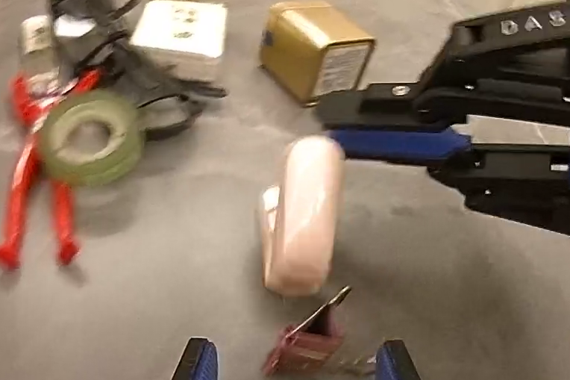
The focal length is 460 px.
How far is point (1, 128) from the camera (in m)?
0.205
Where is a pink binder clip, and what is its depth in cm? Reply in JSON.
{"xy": [307, 345], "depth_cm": 15.0}
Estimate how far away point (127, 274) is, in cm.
17.8
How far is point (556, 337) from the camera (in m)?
0.215
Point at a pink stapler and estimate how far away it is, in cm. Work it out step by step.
Pixel: (302, 214)
Opposite edges: (288, 296), (309, 136)
Size in the image = sqrt((309 - 288)**2 + (296 - 136)**2) = 161 px
True size ~ 5.8 cm
Distance = focal length * true size / size in the image = 460 * 5.8 / 161 = 16.6 cm
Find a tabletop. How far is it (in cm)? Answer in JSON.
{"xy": [448, 304], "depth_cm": 21.0}
